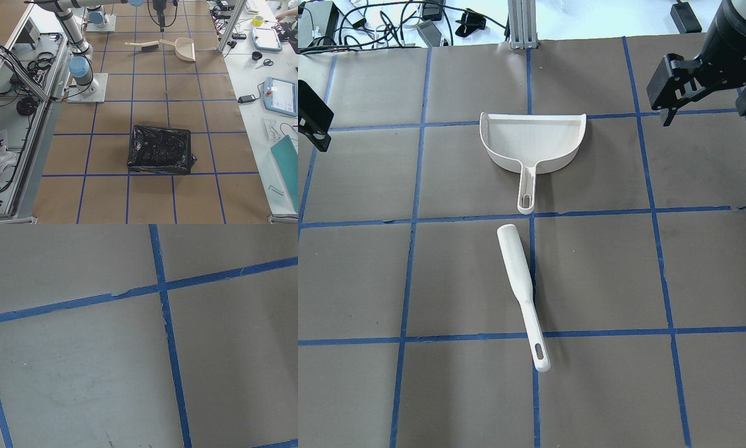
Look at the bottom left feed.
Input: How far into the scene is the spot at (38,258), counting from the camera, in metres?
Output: 0.478 m
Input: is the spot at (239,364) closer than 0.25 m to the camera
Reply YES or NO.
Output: NO
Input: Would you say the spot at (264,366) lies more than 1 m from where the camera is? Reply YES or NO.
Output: NO
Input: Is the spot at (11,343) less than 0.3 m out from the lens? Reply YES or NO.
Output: NO
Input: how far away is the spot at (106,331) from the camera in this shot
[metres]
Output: 0.494 m
